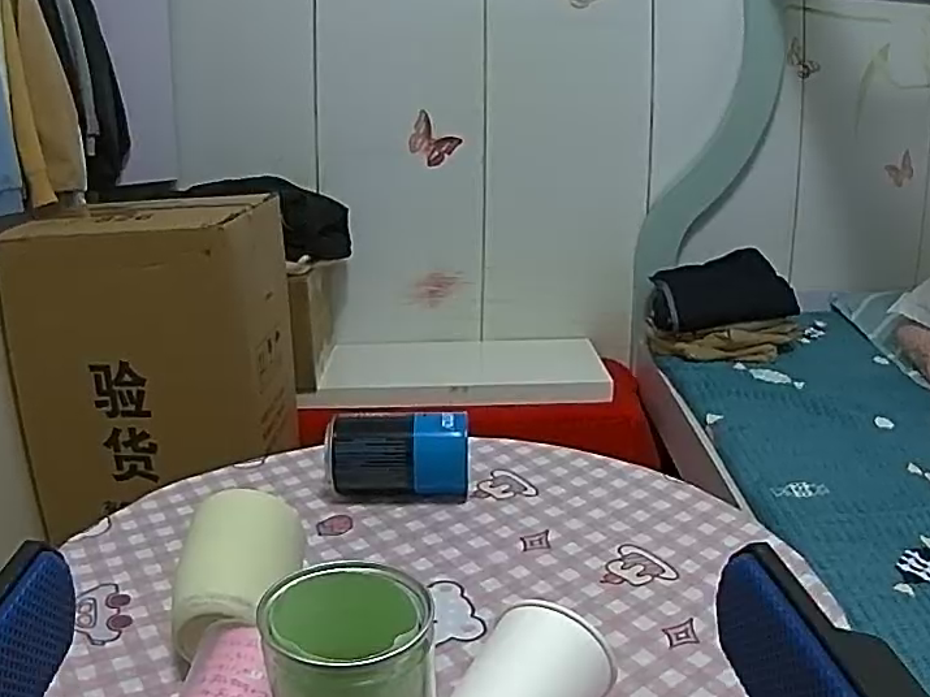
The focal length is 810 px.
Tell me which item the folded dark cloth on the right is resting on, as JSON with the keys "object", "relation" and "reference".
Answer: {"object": "folded dark cloth", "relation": "on", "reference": "folded tan cloth"}
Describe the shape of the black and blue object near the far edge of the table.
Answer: It is a cylinder lying on its side.
Longest side of the dark blue can located at (398, 454) — how long? (in centimetres) Digits only.
Answer: 11.1
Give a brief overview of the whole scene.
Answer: A table with a checked, cartoon-patterned cover stands in a room, holding several cylindrical items between two blue and black gripper fingers. A large cardboard box and hanging clothes are on the left, and a bed with a teal cover is on the right. The pale panels at the back are decorated with butterflies.
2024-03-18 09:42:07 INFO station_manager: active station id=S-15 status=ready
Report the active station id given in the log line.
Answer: S-15
